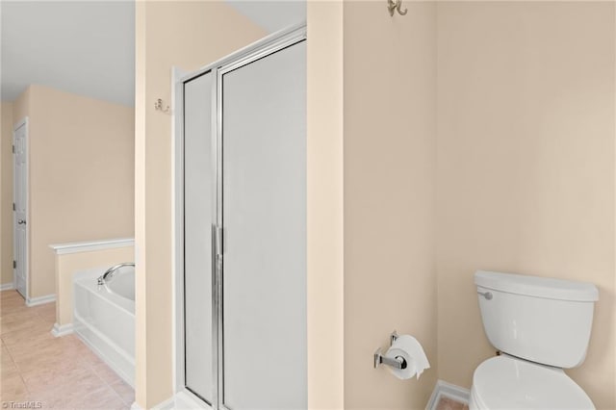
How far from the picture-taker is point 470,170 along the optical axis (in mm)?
1756

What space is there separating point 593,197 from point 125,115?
5.08m

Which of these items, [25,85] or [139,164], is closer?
[139,164]

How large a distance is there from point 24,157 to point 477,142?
480 cm

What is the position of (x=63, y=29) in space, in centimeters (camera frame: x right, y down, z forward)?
(-190, -136, 250)

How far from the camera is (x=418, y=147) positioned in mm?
1525

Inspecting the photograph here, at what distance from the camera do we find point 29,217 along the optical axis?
3.71m

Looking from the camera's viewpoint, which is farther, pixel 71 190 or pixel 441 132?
pixel 71 190

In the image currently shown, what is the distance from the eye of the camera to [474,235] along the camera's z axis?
5.75 ft

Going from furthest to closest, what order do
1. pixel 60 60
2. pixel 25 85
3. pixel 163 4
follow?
pixel 25 85 > pixel 60 60 > pixel 163 4

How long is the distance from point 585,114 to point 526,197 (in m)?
0.44

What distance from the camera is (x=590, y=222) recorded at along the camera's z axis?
146cm

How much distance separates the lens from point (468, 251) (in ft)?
5.82

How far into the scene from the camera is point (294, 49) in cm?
131

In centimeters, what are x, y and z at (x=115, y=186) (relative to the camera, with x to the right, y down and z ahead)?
(-264, -26, 441)

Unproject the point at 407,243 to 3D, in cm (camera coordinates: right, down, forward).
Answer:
(43, 17, 139)

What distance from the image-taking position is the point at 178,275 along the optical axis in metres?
1.77

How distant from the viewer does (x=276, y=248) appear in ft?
4.45

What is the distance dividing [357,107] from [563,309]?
1281 millimetres

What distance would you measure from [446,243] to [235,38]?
193 cm

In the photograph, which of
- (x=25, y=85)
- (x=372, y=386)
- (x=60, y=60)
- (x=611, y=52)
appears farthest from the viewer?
(x=25, y=85)

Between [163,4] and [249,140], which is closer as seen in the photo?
[249,140]

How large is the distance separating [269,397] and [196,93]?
1.52 meters
